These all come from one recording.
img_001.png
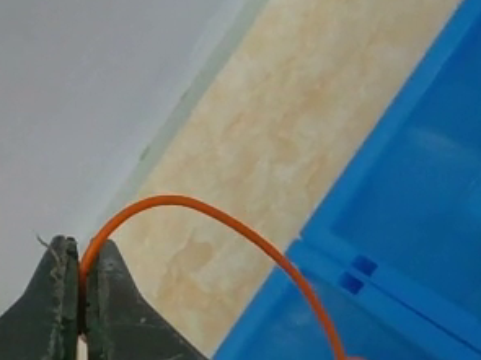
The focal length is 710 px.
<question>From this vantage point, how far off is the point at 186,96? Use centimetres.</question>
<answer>58.0 cm</answer>
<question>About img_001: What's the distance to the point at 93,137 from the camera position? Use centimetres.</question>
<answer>55.3 cm</answer>
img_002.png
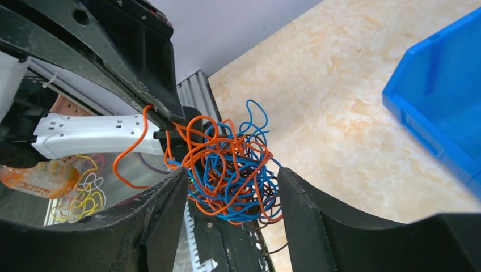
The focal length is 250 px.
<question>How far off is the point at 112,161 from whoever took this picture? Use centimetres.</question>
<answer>67.5 cm</answer>
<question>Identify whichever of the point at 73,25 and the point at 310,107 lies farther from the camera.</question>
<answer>the point at 310,107</answer>
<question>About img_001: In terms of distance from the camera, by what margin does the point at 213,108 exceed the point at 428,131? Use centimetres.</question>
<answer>18.3 cm</answer>
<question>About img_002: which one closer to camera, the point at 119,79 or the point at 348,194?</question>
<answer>the point at 119,79</answer>
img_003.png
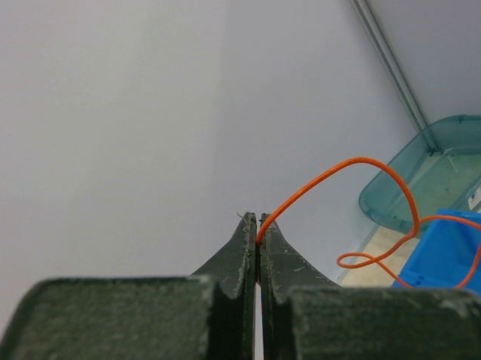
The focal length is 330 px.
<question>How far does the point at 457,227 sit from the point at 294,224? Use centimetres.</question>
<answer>31.5 cm</answer>
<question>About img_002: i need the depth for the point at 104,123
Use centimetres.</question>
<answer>39.3 cm</answer>
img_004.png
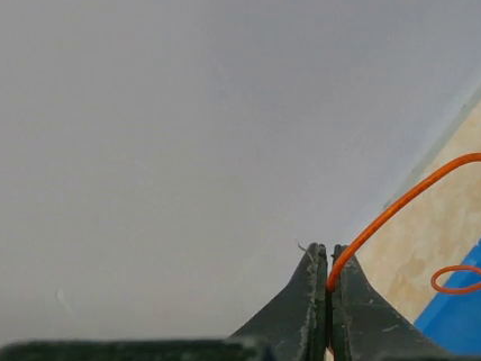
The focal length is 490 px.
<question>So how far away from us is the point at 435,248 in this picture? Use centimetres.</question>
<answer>51.0 cm</answer>
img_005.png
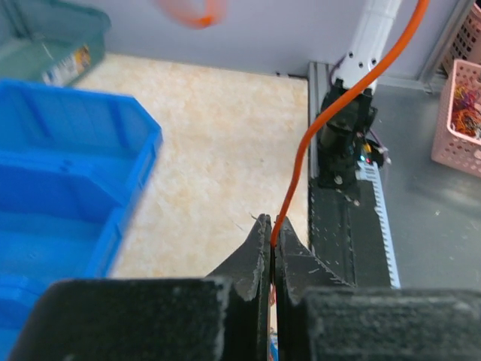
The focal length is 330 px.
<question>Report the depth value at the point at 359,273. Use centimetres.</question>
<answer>45.5 cm</answer>
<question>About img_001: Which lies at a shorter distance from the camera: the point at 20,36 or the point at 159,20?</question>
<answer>the point at 20,36</answer>
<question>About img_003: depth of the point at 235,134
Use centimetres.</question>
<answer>65.1 cm</answer>
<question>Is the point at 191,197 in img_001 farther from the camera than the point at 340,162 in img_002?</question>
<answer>yes</answer>
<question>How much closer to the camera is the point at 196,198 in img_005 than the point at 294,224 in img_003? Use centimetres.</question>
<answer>18.1 cm</answer>
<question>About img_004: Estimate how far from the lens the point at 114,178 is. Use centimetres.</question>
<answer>49.3 cm</answer>
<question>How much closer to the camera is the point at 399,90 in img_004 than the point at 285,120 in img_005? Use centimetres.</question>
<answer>11.0 cm</answer>
